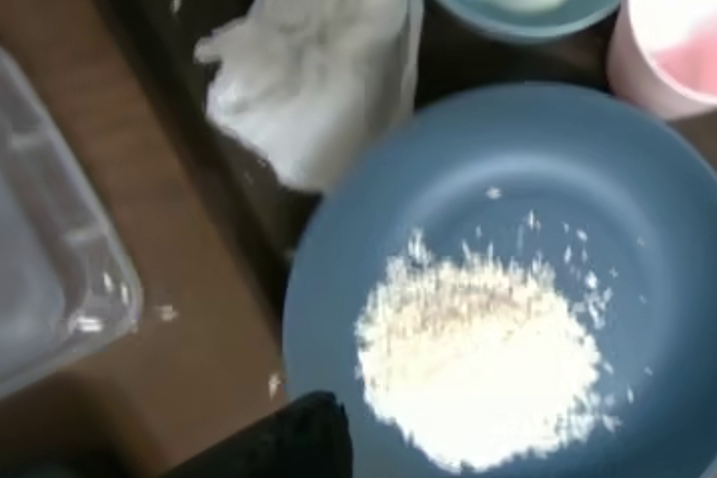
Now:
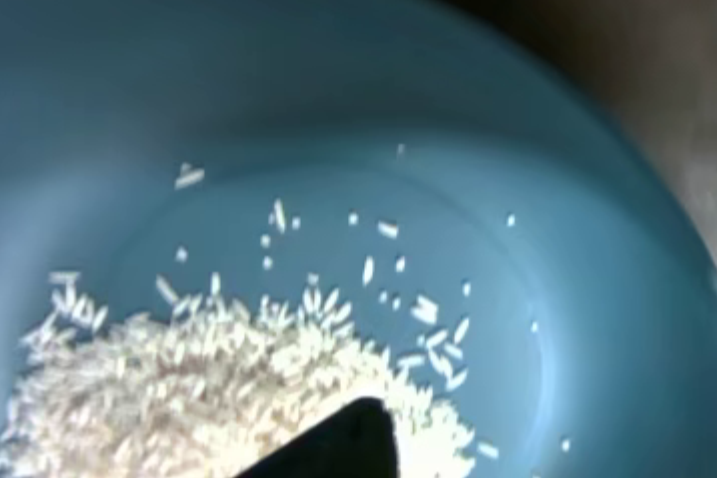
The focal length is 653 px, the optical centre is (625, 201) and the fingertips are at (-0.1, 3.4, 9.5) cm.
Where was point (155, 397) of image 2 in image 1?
[451, 303]
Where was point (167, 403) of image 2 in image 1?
[458, 307]
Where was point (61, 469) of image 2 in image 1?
[389, 336]
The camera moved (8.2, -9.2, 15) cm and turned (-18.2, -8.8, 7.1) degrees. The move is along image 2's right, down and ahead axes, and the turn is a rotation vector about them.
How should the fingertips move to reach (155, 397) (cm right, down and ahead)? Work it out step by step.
In image 1: (451, 303)
Lens distortion: small
Corrected for the turn = (451, 303) rotated by (18.2, 8.8, -7.1) degrees = (557, 108)
Parallax in x = 557 - 155 = 402 px
Pixels from centre = 557 - 625 = -68 px
Depth = (focal length * move right - pixels from centre * move ahead) / parallax = (653 * 8.2 - (-68) * 15) / 402 = (5354.6 - (-1020)) / 402 = 6374.6 / 402 = 15.9 cm
Right of the camera ≈ -11.7 cm
Down from the camera ≈ 4.8 cm
Offset = (right, down, depth) - fingertips = (-11.7, 4.8, 15.9) - (-0.1, 3.4, 9.5) = (-11.6, 1.4, 6.4) cm
Would closing now pinch that exact spot? no
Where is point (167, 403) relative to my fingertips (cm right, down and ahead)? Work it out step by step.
In image 1: (458, 307)
Lens distortion: small
Corrected for the turn = (458, 307) rotated by (18.2, 8.8, -7.1) degrees = (564, 111)
Parallax in x = 564 - 167 = 397 px
Pixels from centre = 564 - 625 = -61 px
Depth = (focal length * move right - pixels from centre * move ahead) / parallax = (653 * 8.2 - (-61) * 15) / 397 = (5354.6 - (-915)) / 397 = 6269.6 / 397 = 15.8 cm
Right of the camera ≈ -11.3 cm
Down from the camera ≈ 5.0 cm
Offset = (right, down, depth) - fingertips = (-11.3, 5.0, 15.8) - (-0.1, 3.4, 9.5) = (-11.2, 1.6, 6.3) cm
Would closing now pinch that exact spot? no
